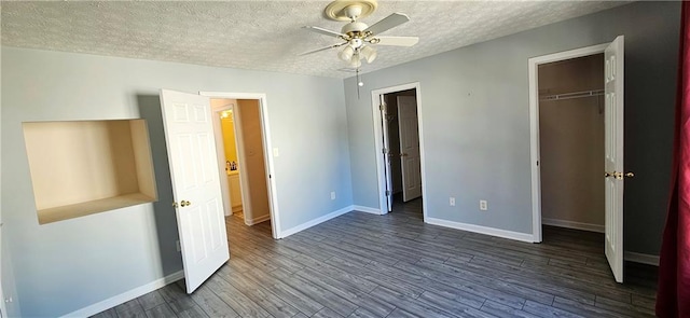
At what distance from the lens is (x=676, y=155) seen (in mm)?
1771

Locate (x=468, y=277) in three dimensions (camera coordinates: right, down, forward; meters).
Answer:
(1.11, 1.07, 2.73)

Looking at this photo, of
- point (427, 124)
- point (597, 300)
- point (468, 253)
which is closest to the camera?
point (597, 300)

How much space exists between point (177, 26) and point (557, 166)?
13.9 ft

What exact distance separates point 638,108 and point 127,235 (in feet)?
15.3

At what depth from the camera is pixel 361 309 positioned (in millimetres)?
2387

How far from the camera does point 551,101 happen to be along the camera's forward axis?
363 cm

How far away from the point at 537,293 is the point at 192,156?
3.25m

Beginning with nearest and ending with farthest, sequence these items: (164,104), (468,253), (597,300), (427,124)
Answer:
(597,300) → (164,104) → (468,253) → (427,124)

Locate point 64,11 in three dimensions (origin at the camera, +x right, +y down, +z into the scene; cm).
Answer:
(-170, -89, 183)

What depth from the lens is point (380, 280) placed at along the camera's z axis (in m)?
2.80

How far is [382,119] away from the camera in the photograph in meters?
4.66

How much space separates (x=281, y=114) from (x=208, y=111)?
1.07m

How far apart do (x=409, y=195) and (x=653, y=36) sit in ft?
12.2

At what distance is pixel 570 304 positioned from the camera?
7.30 ft

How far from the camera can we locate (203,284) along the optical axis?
2990 mm

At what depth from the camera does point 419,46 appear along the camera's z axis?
331 cm

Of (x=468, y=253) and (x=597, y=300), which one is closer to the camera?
(x=597, y=300)

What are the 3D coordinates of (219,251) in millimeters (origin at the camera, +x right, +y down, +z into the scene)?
(-1379, 1018, 3326)

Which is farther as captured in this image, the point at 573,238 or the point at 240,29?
the point at 573,238

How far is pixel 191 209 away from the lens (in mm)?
2914

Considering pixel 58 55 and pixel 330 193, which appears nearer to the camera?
pixel 58 55

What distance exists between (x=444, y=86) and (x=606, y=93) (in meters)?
1.58
